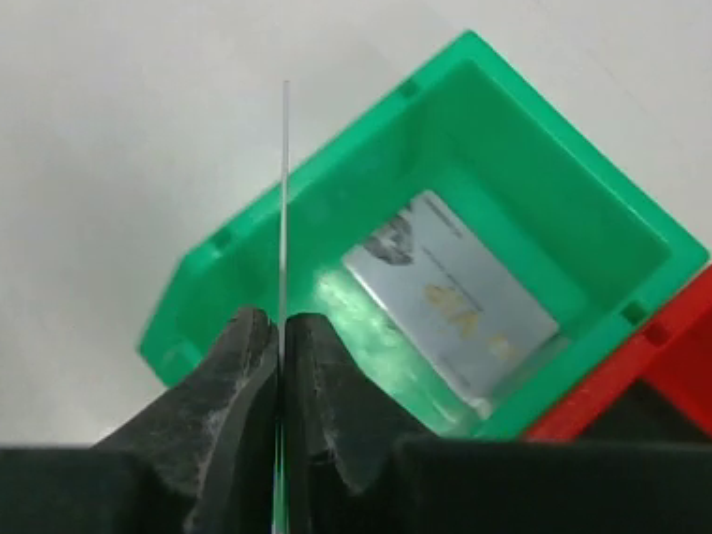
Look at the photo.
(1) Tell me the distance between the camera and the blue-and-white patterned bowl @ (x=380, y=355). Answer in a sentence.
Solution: This image doesn't seem to have a blue-and-white patterned bowl in it.
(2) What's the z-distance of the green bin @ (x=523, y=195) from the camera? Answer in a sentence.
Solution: It's 0.303 metres away.
